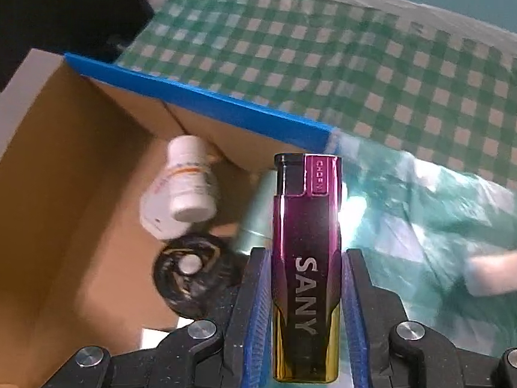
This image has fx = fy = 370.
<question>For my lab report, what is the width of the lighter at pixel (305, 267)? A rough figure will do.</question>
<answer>around 2 centimetres</answer>
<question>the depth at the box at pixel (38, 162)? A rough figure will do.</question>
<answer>around 24 centimetres</answer>
